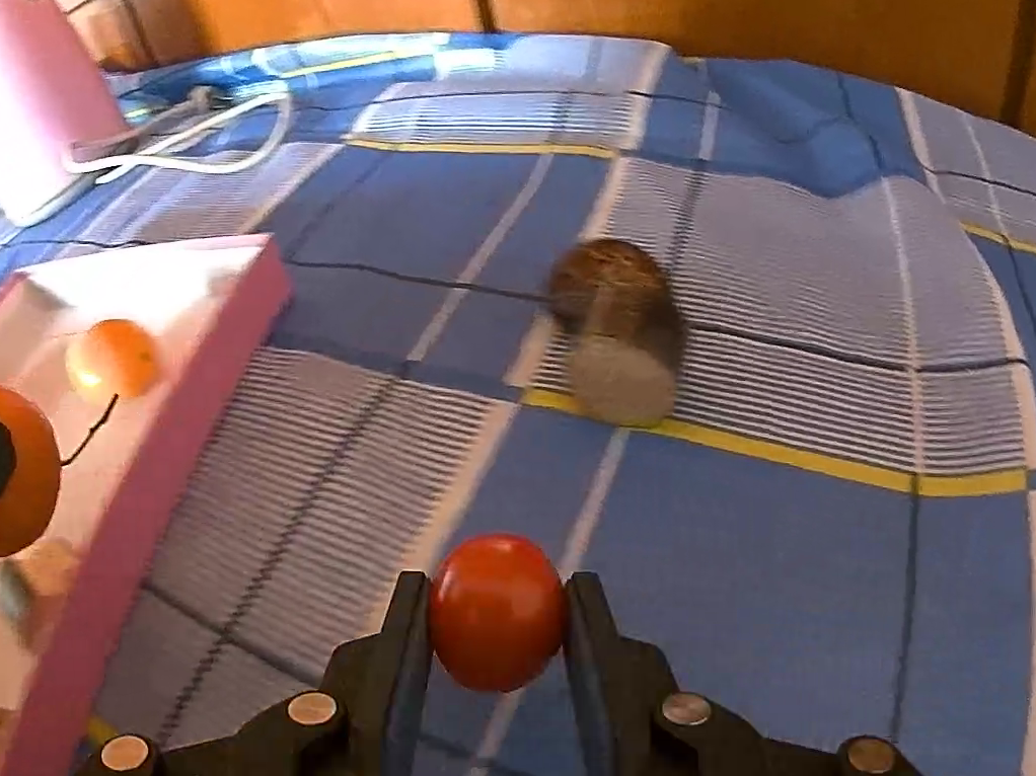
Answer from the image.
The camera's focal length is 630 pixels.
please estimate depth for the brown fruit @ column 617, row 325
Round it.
17 cm.
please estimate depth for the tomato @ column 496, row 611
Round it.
11 cm.
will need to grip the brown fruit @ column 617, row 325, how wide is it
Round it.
3 cm.
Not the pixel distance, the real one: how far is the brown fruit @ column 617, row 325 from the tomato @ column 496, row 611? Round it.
9 cm.
